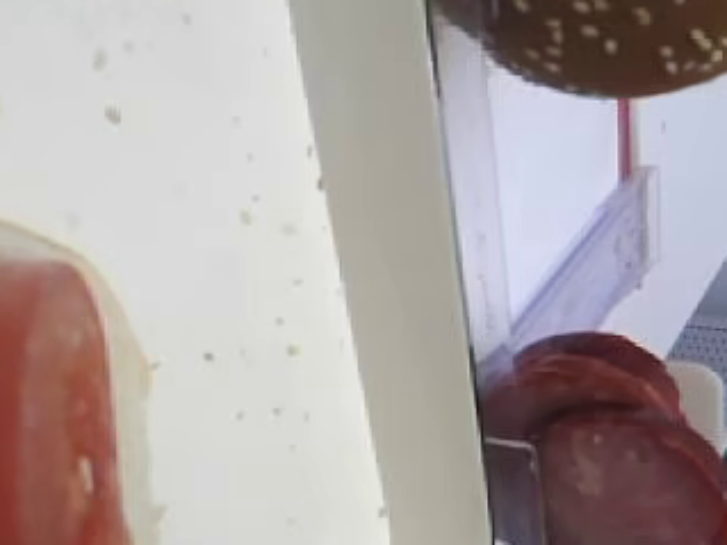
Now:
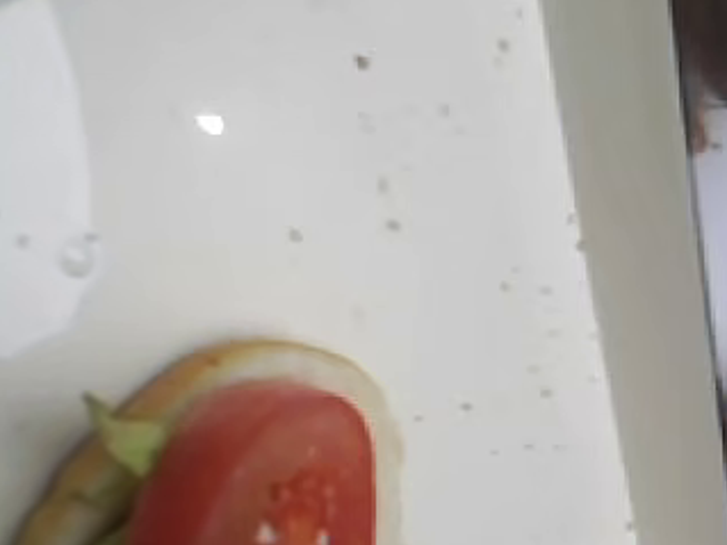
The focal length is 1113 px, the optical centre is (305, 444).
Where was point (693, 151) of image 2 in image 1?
[437, 65]
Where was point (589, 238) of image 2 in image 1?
[326, 177]
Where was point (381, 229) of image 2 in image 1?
[98, 117]
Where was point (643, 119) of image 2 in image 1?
[383, 26]
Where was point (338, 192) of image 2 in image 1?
[44, 55]
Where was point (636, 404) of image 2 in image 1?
[386, 368]
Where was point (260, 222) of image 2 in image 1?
out of view
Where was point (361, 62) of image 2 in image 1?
out of view
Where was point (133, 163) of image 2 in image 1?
out of view
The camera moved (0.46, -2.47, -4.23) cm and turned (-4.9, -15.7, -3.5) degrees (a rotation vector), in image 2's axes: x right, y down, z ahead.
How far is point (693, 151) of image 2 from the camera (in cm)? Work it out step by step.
Same point in image 1: (437, 65)
Lens distortion: small
With the camera's turn undone = (437, 65) rotated by (4.9, 15.7, 3.5) degrees = (806, -61)
Parallax in y = -61 - 151 = -212 px
Pixels from centre = -61 - 444 = -505 px
Depth = (focal length * move down - pixels from centre * move ahead) / parallax = (1113 * (-2.47) - (-505) * (-4.23)) / (-212) = (-2749.11 - 2136.15) / (-212) = -4885.26 / (-212) = 23.0 cm
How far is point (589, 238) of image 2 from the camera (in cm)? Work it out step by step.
Same point in image 1: (326, 177)
Lens distortion: small
With the camera's turn undone = (326, 177) rotated by (4.9, 15.7, 3.5) degrees = (666, 70)
Parallax in y = 70 - 238 = -168 px
Pixels from centre = 70 - 444 = -374 px
Depth = (focal length * move down - pixels from centre * move ahead) / parallax = (1113 * (-2.47) - (-374) * (-4.23)) / (-168) = (-2749.11 - 1582.02) / (-168) = -4331.13 / (-168) = 25.8 cm
